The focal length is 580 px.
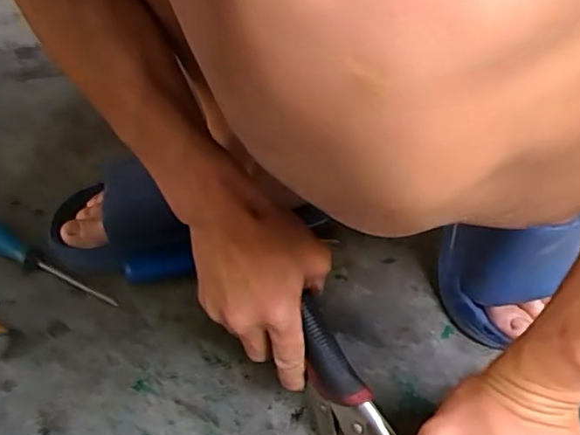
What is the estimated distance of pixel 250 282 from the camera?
1.242 ft

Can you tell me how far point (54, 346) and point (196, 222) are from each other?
183mm

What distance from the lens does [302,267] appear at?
0.391m

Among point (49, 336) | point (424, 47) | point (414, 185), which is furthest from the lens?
point (49, 336)

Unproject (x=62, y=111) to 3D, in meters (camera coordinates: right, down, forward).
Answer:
(-0.286, -0.132, 0.735)

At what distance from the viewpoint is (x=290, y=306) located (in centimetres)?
38.1

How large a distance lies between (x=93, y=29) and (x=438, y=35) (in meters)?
0.272

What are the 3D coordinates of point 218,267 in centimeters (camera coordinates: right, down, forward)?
(-4.8, 3.4, 39.0)

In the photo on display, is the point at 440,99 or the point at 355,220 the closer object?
the point at 440,99

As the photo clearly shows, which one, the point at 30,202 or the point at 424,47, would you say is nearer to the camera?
the point at 424,47

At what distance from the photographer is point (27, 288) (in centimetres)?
51.2

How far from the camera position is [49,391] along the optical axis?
0.439 meters

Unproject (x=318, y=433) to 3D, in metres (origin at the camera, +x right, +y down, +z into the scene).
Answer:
(0.022, 0.165, 0.434)

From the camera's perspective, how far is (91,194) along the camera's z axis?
1.876ft

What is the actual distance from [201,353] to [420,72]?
1.319 ft

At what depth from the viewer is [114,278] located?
51.7 centimetres

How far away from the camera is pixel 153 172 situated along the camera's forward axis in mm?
384

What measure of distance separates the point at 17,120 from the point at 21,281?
0.277 m

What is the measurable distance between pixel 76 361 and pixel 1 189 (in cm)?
24.3

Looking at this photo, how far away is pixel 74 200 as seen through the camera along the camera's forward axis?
56.4 centimetres

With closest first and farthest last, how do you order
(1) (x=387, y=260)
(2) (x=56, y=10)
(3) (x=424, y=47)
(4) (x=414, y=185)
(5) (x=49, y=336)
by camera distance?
1. (3) (x=424, y=47)
2. (4) (x=414, y=185)
3. (2) (x=56, y=10)
4. (5) (x=49, y=336)
5. (1) (x=387, y=260)

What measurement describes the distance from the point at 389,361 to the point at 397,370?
1.1 cm

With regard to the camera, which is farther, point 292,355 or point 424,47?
point 292,355
